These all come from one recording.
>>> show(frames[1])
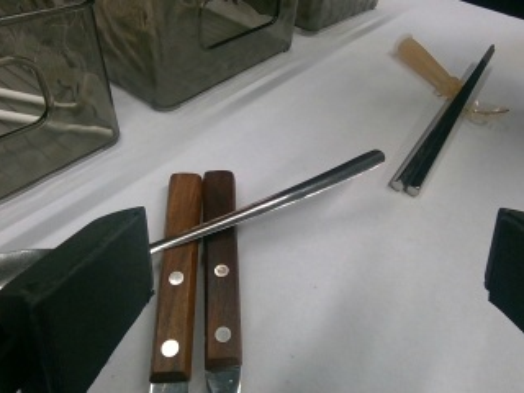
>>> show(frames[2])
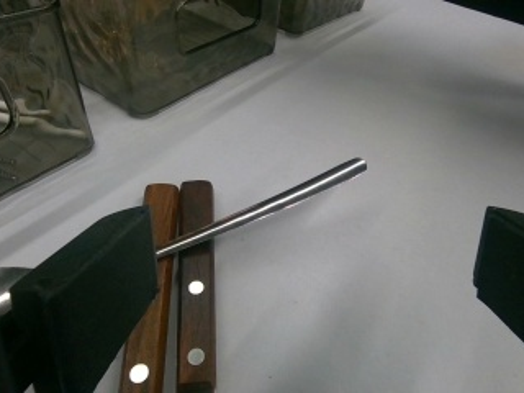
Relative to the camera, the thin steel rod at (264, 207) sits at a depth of 6.4 inches.
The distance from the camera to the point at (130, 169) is 7.8 inches.
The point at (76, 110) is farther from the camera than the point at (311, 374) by 1.8 inches.
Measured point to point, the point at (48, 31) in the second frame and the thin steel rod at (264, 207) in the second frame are 4.6 inches apart.
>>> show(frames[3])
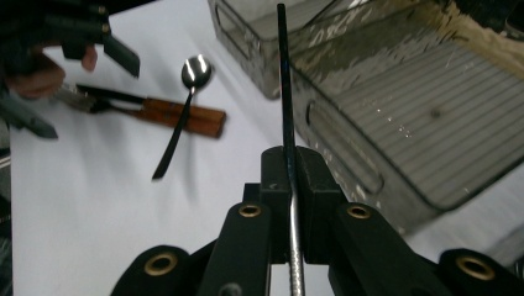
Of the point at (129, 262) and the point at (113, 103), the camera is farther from the point at (113, 103).
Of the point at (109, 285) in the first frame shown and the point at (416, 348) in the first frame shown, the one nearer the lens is the point at (109, 285) in the first frame shown.
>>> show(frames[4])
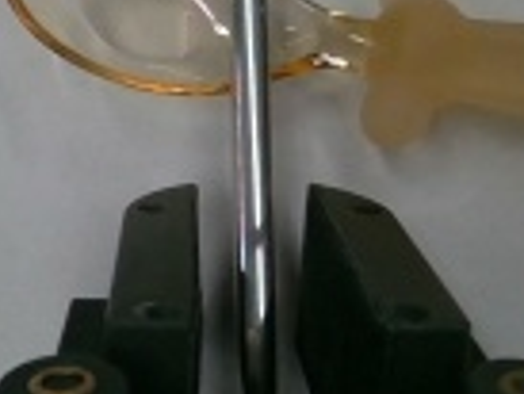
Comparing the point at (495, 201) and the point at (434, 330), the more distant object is the point at (495, 201).
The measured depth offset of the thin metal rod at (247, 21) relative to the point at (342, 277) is 1.4 inches.
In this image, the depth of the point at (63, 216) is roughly 4.3 inches.
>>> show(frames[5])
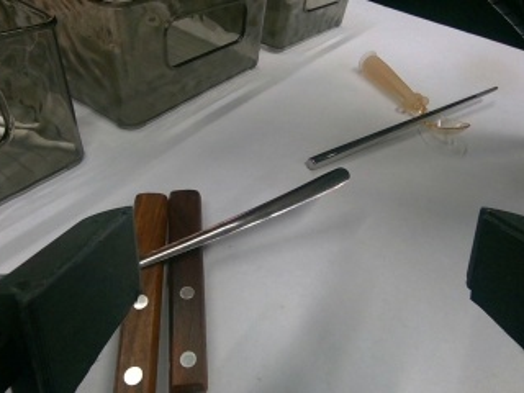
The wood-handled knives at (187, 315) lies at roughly 5.5 inches from the camera.
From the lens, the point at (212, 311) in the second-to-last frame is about 3.6 inches away.
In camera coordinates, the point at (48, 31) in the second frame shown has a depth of 6.0 inches.
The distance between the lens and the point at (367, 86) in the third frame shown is 11.6 inches.
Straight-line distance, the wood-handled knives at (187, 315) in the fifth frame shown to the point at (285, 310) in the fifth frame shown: 1.8 inches.
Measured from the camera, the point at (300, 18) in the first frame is 13.2 inches away.
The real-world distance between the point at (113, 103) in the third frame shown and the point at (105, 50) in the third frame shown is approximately 2.9 inches.
